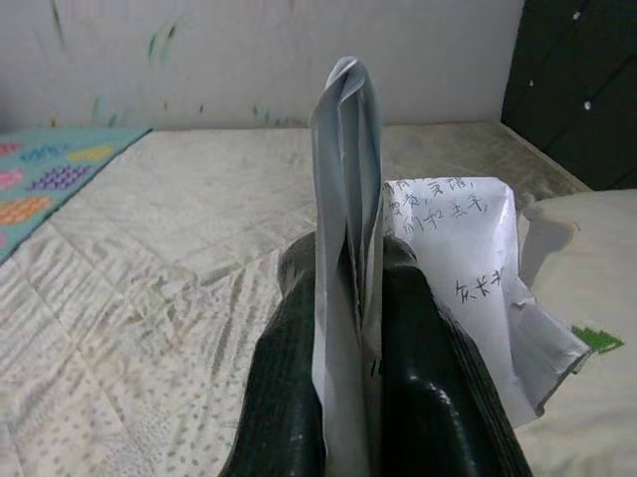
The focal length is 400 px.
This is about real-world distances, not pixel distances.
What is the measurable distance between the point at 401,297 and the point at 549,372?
0.070 metres

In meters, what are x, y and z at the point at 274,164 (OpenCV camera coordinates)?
(-0.128, -0.199, 1.121)

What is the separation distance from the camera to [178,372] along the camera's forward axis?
1.756 ft

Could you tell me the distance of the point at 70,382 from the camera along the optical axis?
1.731ft

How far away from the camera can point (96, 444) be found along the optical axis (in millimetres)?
454

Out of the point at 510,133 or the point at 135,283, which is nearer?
the point at 135,283

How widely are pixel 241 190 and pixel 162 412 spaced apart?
1.980 ft

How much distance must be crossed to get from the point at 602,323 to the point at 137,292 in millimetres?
653

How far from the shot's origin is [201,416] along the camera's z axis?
478 millimetres

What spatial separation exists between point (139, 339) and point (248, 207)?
0.408 meters

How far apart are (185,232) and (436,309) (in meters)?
0.824

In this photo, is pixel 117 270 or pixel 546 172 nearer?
pixel 117 270

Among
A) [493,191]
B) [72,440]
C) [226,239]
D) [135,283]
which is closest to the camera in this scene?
[493,191]

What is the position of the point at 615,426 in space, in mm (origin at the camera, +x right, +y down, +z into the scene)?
(248, 160, 340)

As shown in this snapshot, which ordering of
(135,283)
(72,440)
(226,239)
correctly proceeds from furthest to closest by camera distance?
(226,239), (135,283), (72,440)

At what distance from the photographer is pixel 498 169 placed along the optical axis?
3.493 ft

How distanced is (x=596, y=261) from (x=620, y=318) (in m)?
0.102

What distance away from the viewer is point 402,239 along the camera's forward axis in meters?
0.117

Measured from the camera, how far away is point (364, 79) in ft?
0.248

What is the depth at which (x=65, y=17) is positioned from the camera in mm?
1255

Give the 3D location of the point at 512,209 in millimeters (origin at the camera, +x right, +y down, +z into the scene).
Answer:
(58, -8, 122)

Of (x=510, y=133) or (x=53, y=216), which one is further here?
(x=510, y=133)

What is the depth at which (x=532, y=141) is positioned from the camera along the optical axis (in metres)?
1.190
